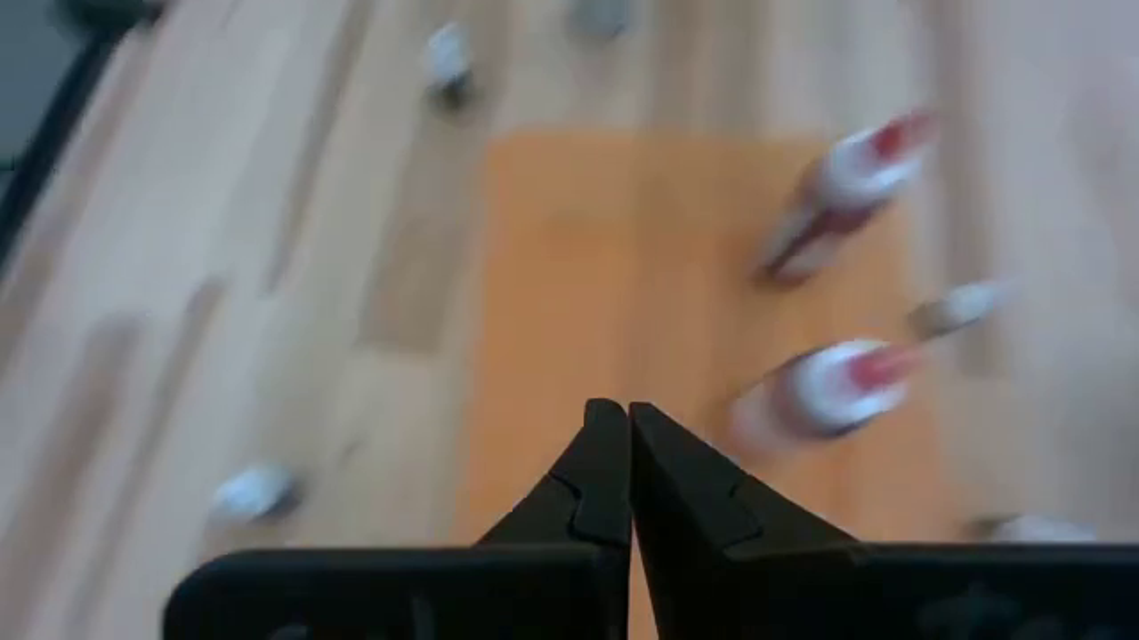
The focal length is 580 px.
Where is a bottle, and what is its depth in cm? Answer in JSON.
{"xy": [856, 178], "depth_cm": 22.3}
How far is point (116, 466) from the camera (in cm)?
26.7
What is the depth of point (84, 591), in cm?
25.0
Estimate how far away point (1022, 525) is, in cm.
26.9
